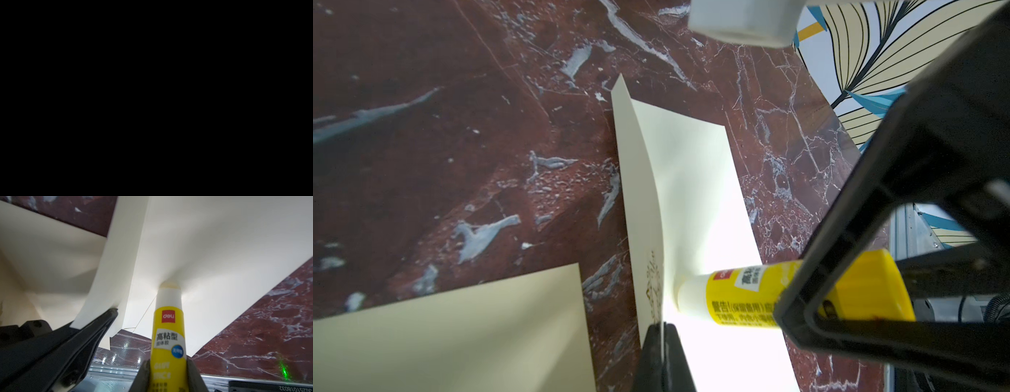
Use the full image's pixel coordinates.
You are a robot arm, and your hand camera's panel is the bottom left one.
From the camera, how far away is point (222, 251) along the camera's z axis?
93mm

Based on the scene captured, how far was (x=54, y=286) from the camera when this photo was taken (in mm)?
166

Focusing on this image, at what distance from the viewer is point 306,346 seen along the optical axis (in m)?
0.14

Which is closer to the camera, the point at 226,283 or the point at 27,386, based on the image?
the point at 27,386

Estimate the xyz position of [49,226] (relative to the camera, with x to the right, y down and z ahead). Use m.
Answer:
(-0.084, -0.050, 0.112)

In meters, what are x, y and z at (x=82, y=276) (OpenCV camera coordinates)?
(-0.074, -0.017, 0.143)

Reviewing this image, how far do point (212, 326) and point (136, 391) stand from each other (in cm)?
11.5

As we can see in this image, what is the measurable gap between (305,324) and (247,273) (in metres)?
0.09

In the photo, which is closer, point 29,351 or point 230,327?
point 29,351

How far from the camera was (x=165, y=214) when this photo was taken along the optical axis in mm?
86

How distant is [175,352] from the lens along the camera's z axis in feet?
0.28

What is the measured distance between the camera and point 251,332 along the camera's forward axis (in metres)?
0.15

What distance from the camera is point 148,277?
12.6 cm

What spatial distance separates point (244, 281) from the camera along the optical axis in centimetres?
10.5

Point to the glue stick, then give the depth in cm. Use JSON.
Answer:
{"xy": [168, 337], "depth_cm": 9.1}

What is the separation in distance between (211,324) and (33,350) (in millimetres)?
152

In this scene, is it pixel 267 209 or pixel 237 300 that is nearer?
pixel 267 209

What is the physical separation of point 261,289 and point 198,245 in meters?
0.07
